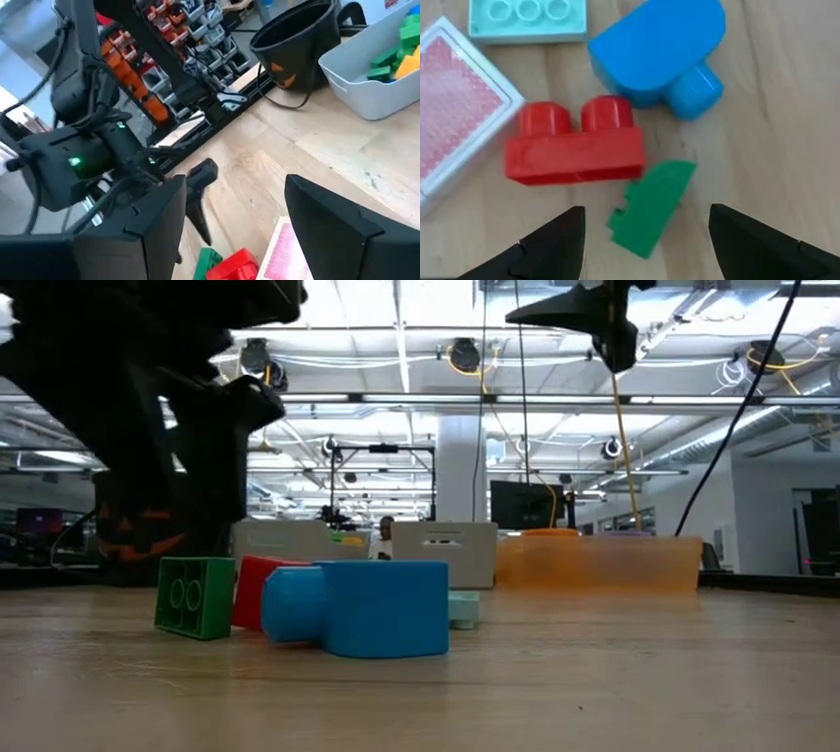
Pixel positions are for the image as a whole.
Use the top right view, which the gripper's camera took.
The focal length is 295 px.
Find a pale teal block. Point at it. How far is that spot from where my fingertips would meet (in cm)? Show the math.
Where the fingertips would meet: at (646, 214), depth ≈ 11.0 cm
Pale teal block: at (527, 17), depth ≈ 15.9 cm
Forward = object depth - fingertip depth = 15.9 - 11.0 = 4.9 cm
Right of the fingertips ≈ -6.0 cm
Down from the fingertips ≈ -9.8 cm
Total distance = √(forward² + right² + down²) = √(4.9² + (-6.0)² + (-9.8)²) = 12.5 cm
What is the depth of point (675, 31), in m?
0.136
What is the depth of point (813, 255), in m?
0.065
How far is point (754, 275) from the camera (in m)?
0.076
